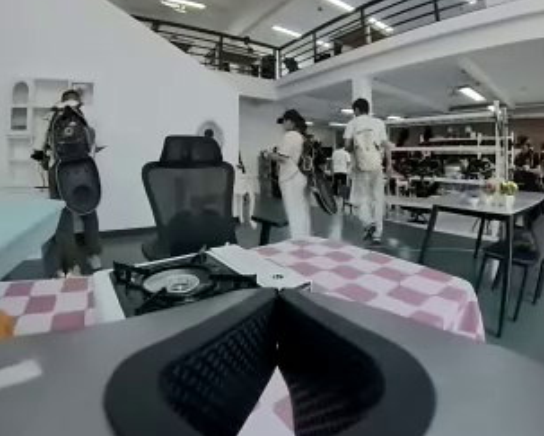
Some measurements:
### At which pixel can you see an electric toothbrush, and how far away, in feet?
No electric toothbrush in view.

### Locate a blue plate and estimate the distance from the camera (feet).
Can't see any blue plate.

### What's the as-the-crow-flies distance from the stove at pixel column 184, row 280 to pixel column 196, row 69? (in feet) Digits only.
12.3

